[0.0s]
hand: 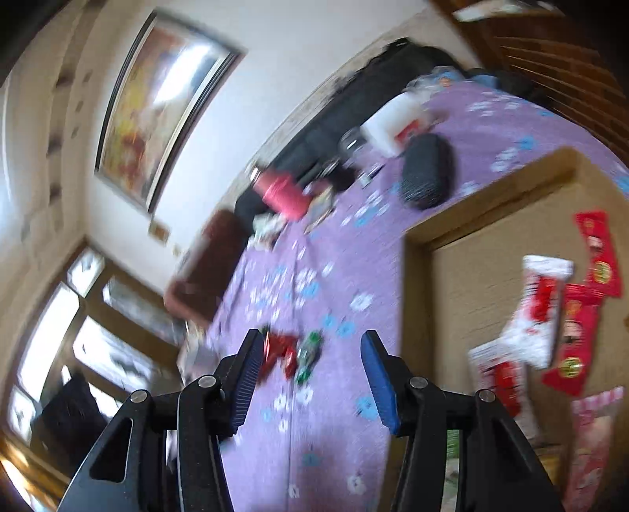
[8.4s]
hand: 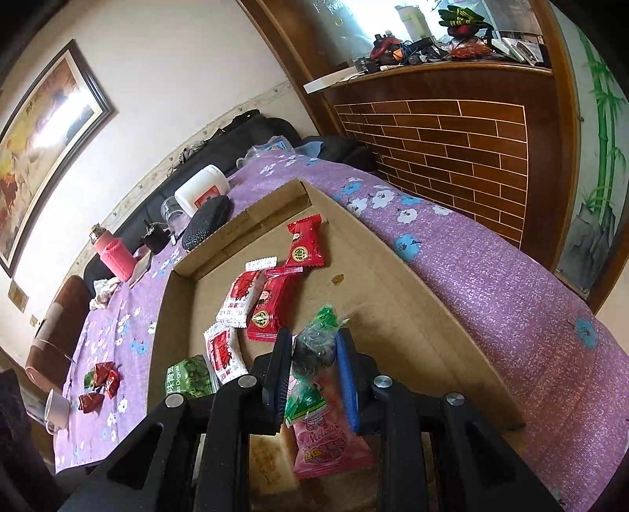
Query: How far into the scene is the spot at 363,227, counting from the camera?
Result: 16 centimeters.
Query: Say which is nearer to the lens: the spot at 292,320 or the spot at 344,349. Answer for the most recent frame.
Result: The spot at 344,349 is closer to the camera.
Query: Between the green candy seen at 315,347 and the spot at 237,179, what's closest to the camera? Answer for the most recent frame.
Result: That's the green candy seen at 315,347.
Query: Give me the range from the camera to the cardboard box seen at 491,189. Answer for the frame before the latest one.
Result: It's about 16 centimeters away.
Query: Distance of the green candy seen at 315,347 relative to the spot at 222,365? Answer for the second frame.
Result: Close to 9 centimeters.
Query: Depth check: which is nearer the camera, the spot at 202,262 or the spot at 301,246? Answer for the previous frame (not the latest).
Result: the spot at 301,246
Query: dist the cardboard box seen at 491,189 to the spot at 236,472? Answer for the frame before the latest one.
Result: approx 45 centimeters
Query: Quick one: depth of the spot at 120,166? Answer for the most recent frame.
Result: The depth is 119 centimeters.
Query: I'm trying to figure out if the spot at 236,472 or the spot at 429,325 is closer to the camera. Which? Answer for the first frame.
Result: Going with the spot at 429,325.
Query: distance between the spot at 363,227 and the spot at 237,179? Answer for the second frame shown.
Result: Just about 48 centimeters.
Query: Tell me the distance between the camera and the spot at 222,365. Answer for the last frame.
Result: Roughly 16 centimeters from the viewpoint.
